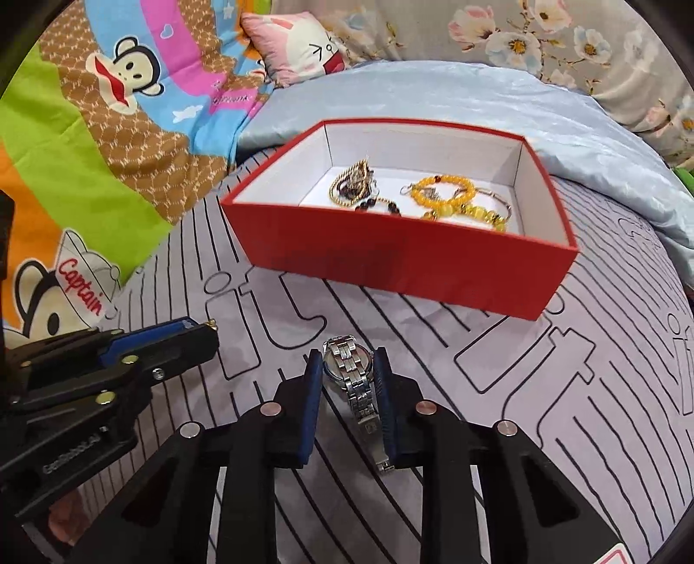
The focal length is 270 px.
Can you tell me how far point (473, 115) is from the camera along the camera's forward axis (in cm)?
32.1

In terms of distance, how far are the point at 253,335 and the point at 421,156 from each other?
0.250 m

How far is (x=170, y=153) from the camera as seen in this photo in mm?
335

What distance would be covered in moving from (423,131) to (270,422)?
289mm

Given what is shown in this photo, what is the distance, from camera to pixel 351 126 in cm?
26.6

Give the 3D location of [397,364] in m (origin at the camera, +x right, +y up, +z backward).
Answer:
(0.029, -0.042, -0.152)

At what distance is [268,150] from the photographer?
39.1 centimetres

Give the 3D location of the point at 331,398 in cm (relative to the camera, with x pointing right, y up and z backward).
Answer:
(-1.0, -6.1, -14.6)

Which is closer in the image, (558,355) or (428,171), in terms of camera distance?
(558,355)

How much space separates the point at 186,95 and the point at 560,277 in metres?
0.681

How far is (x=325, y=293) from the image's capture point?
7.54 inches

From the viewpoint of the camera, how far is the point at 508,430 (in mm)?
65

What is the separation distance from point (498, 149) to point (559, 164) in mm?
115

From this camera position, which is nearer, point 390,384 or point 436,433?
point 436,433

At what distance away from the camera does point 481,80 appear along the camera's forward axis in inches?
21.99

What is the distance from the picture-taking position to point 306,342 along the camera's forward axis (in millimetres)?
169

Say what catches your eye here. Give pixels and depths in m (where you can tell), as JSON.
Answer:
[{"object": "silver watch", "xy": [352, 374], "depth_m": 0.128}, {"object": "blanket", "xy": [83, 286]}, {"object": "red box", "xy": [391, 256], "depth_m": 0.154}]

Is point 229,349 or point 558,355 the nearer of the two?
point 558,355
